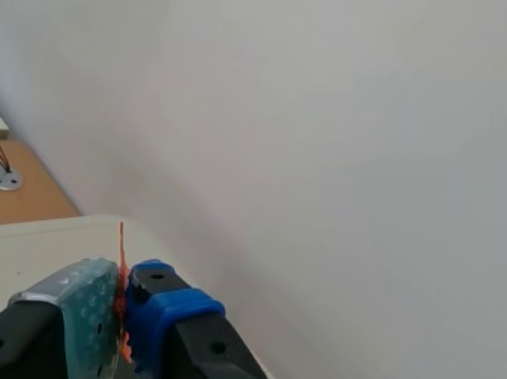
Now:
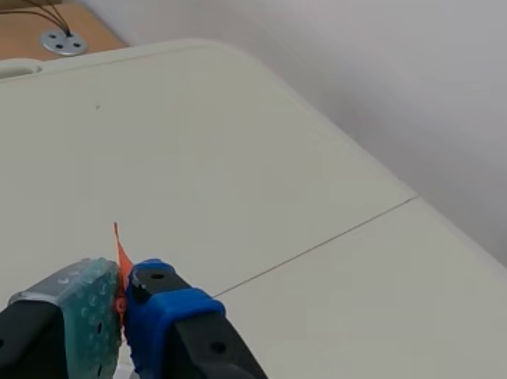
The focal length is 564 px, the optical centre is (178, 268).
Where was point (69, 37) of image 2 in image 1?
[8, 174]
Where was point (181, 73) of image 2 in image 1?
[94, 246]
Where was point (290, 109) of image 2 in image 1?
hidden
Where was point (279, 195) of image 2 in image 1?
hidden
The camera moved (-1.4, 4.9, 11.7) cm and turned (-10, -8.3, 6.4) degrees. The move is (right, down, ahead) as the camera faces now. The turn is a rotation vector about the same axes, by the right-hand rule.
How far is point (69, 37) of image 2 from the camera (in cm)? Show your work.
Same point in image 1: (8, 174)
Lens distortion: small
With the camera's turn undone = (8, 174) rotated by (10, 8.3, -6.4) degrees = (74, 89)
Disparity in y = 89 - 37 = 52 px
Pixels from centre = 89 - 268 = -179 px
Depth = (focal length · move down - pixels from centre · move ahead) / disparity = (564 · 4.9 - (-179) · 11.7) / 52 = (2763.6 - (-2094.3)) / 52 = 4857.9 / 52 = 93.4 cm
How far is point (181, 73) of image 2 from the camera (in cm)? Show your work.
Same point in image 1: (94, 246)
Lens distortion: small
With the camera's turn undone = (94, 246) rotated by (10, 8.3, -6.4) degrees = (168, 152)
Disparity in y = 152 - 73 = 79 px
Pixels from centre = 152 - 268 = -116 px
Depth = (focal length · move down - pixels from centre · move ahead) / disparity = (564 · 4.9 - (-116) · 11.7) / 79 = (2763.6 - (-1357.2)) / 79 = 4120.8 / 79 = 52.2 cm
